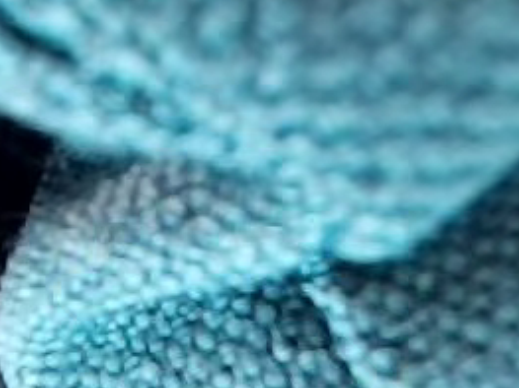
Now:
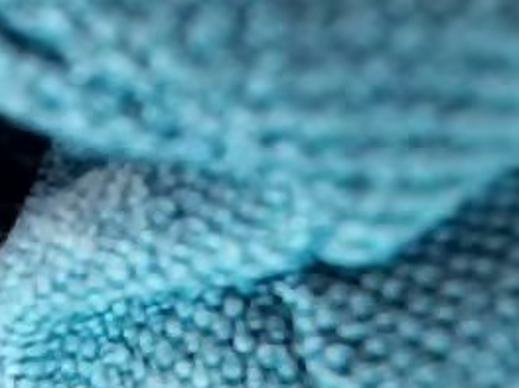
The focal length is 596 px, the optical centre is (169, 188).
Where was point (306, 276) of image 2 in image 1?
moved
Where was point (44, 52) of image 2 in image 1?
moved
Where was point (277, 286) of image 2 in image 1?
moved
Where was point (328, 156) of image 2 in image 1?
moved
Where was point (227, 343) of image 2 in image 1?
moved
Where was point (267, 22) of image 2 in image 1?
moved
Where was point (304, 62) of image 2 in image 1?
moved
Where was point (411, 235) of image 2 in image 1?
moved
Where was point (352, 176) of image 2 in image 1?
moved
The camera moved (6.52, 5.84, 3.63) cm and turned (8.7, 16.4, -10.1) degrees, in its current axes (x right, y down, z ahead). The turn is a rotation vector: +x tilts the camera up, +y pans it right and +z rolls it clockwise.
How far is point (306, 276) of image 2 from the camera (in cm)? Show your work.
In image 1: it moved, so can't triangulate
Depth ≈ 5.3 cm
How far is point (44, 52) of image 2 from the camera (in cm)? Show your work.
In image 1: it moved, so can't triangulate
Depth ≈ 5.0 cm
